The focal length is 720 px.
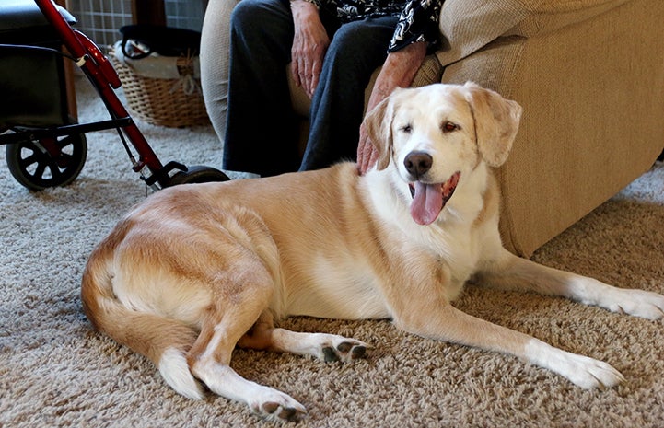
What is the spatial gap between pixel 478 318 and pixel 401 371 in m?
0.22

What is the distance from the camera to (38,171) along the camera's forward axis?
2.44 metres

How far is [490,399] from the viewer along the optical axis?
4.41 ft

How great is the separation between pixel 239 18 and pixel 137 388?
3.98 feet

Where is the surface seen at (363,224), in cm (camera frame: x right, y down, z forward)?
(7, 2, 168)

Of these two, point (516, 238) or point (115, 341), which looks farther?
point (516, 238)

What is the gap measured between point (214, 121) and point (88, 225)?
56 centimetres

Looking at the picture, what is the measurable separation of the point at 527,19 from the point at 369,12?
0.60m

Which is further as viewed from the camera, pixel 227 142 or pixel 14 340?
pixel 227 142

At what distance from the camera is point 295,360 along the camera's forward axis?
1.50 m

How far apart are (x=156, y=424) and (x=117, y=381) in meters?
0.18

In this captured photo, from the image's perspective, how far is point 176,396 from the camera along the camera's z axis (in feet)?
4.48

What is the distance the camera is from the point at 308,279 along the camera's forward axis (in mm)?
1680

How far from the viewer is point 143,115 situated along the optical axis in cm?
324

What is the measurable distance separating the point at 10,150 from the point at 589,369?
1.91m

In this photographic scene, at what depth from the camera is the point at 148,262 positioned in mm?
1495

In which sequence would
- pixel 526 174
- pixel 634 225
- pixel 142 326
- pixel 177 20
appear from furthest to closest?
1. pixel 177 20
2. pixel 634 225
3. pixel 526 174
4. pixel 142 326

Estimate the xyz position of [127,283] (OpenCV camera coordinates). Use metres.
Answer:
(-0.43, 0.14, 1.49)

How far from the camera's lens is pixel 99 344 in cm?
155

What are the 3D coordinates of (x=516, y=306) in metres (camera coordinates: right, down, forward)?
(0.44, 0.22, 1.71)

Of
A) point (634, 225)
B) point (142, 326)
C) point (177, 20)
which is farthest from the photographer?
point (177, 20)

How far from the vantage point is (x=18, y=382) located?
56.0 inches
